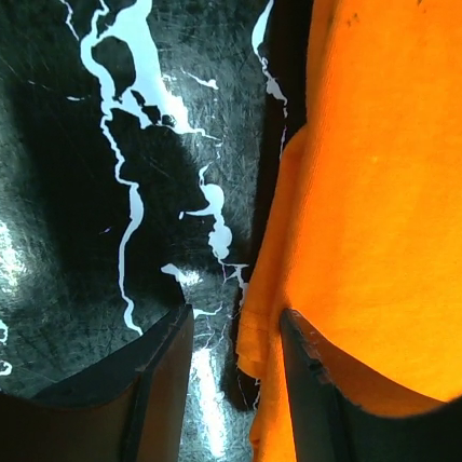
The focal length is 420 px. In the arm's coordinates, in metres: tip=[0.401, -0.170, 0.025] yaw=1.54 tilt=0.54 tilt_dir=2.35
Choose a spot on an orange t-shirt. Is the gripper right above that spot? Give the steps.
Orange t-shirt: at (426, 234)
Going straight down, the gripper lands at: (224, 298)
Gap right in the picture ≈ 0.063 m
Gap up in the picture ≈ 0.030 m
Picture right, in the arm's axes = (cos(yaw), sin(yaw)) = (cos(1.54), sin(1.54)) = (0.031, 1.000)
Picture up, in the arm's axes = (-sin(yaw), cos(yaw)) = (-1.000, 0.031)
Move = gap right × picture right + gap up × picture up = 0.063 × (0.031, 1.000) + 0.030 × (-1.000, 0.031) = (-0.028, 0.064) m
Goal = tip + move = (0.401, -0.170) + (-0.028, 0.064) = (0.373, -0.106) m
Length of the move = √((-0.028)² + 0.064²) = 0.070 m
Lined up (within 0.02 m)? 0.070 ≥ 0.02, so no
